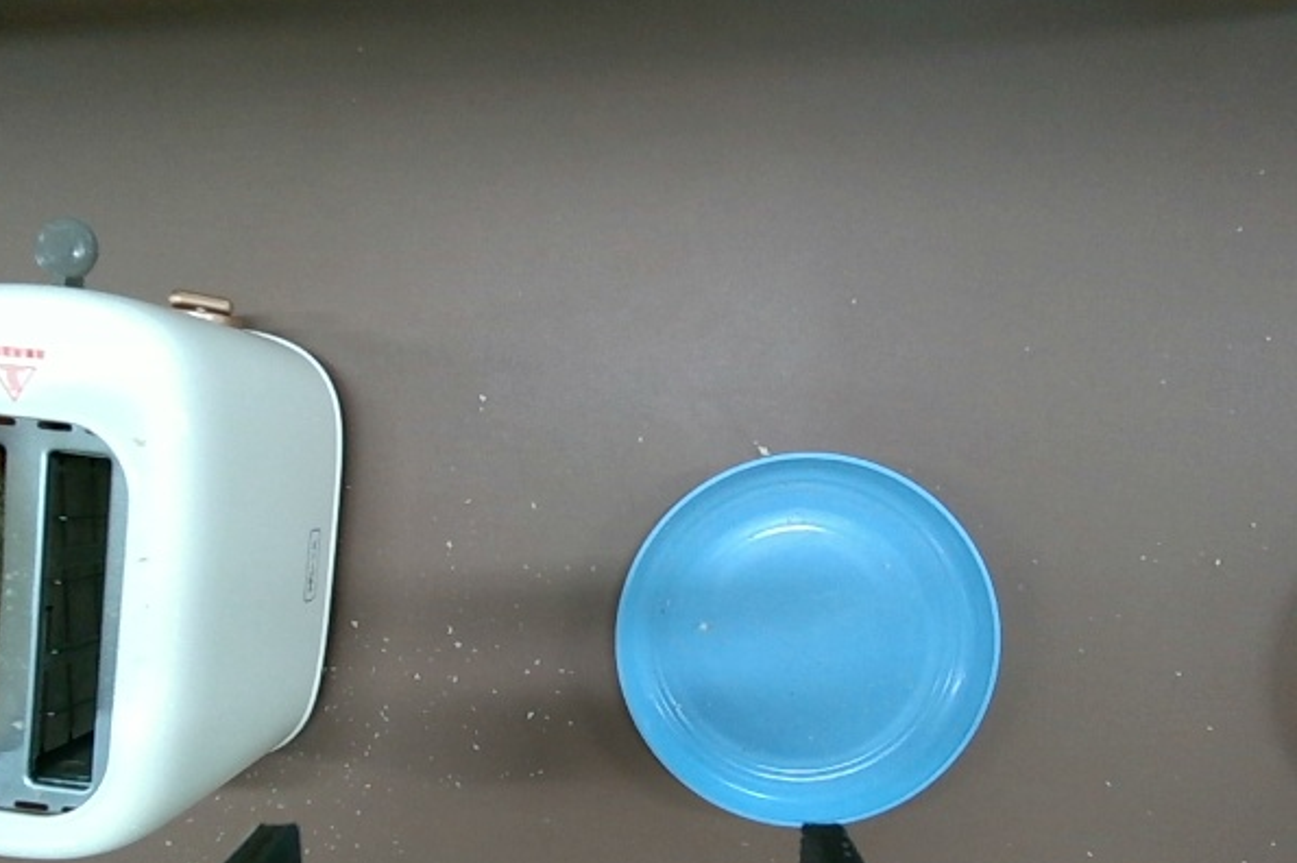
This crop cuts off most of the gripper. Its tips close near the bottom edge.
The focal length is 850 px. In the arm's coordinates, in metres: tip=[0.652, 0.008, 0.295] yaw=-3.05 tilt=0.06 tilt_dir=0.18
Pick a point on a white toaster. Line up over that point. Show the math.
White toaster: at (171, 441)
Spot straight below the gripper: (619, 590)
Offset right in the image: about -0.158 m
Offset up in the image: about 0.082 m
Image right, in the arm's axes = (cos(yaw), sin(yaw)) = (cos(-3.05), sin(-3.05)) = (-0.996, -0.091)
Image up, in the arm's axes = (-sin(yaw), cos(yaw)) = (0.091, -0.996)
Move = offset right * image right + offset up * image up = -0.158 * (-0.996, -0.091) + 0.082 * (0.091, -0.996) = (0.165, -0.067) m
Goal = tip + move = (0.652, 0.008) + (0.165, -0.067) = (0.817, -0.059) m
Distance to move = sqrt(0.165^2 + (-0.067)^2) = 0.178 m
Lined up to begin with (within 0.02 m)? 0.178 >= 0.02, so no
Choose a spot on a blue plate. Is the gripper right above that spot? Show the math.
Blue plate: at (809, 641)
Spot straight below the gripper: (619, 590)
Offset right in the image: about 0.102 m
Offset up in the image: about -0.031 m
Image right, in the arm's axes = (cos(yaw), sin(yaw)) = (cos(-3.05), sin(-3.05)) = (-0.996, -0.091)
Image up, in the arm's axes = (-sin(yaw), cos(yaw)) = (0.091, -0.996)
Move = offset right * image right + offset up * image up = 0.102 * (-0.996, -0.091) + (-0.031) * (0.091, -0.996) = (-0.104, 0.022) m
Goal = tip + move = (0.652, 0.008) + (-0.104, 0.022) = (0.548, 0.030) m
Distance to move = sqrt((-0.104)^2 + 0.022^2) = 0.106 m
Lined up (within 0.02 m)? 0.106 >= 0.02, so no
